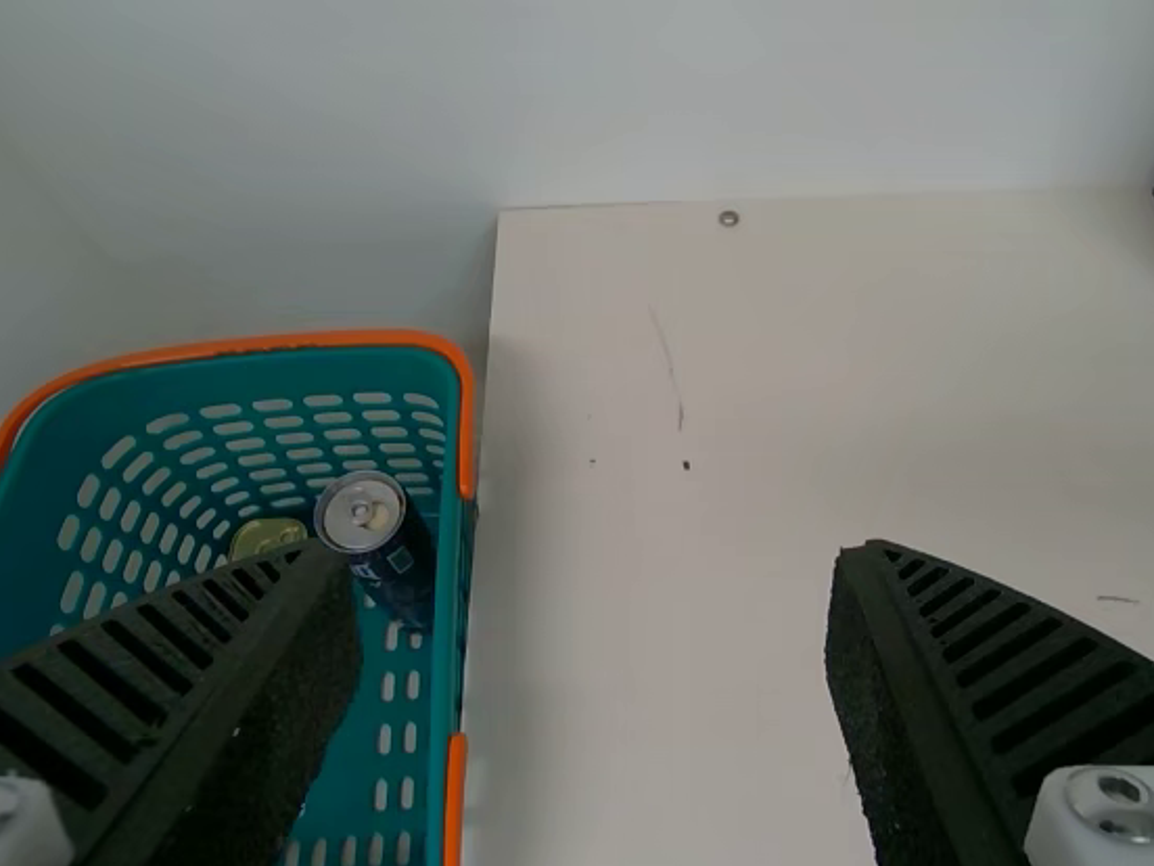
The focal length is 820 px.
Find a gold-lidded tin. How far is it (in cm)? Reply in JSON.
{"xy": [251, 534], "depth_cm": 59.4}
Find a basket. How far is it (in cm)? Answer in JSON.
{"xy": [120, 475], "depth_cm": 52.8}
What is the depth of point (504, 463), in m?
0.51
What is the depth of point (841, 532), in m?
0.48
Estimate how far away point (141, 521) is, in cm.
54.1
